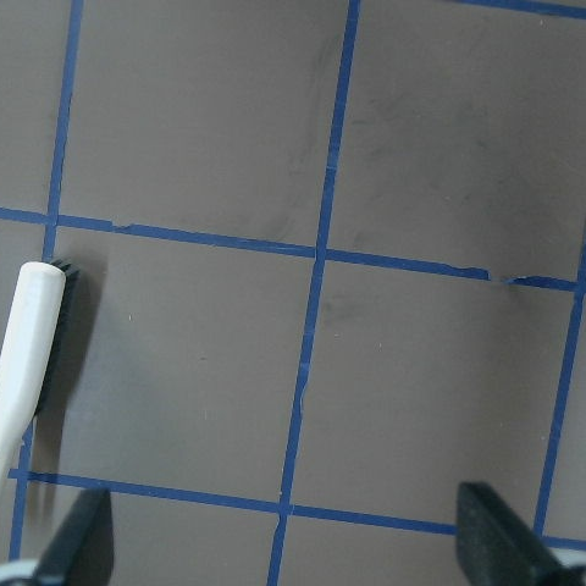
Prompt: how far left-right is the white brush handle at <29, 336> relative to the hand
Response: 18.4 cm left

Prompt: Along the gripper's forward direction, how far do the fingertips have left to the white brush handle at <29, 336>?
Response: 30.1 cm

